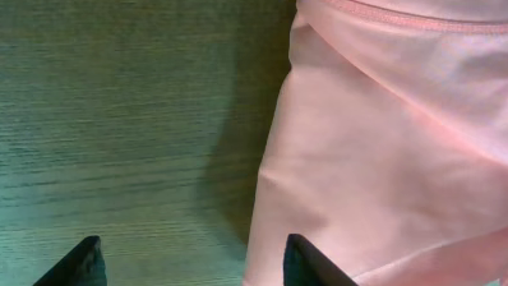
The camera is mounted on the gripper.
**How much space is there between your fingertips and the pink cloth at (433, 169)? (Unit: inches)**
The gap is 5.1 inches.

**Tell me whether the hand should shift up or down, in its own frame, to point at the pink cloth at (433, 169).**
You'd move down.

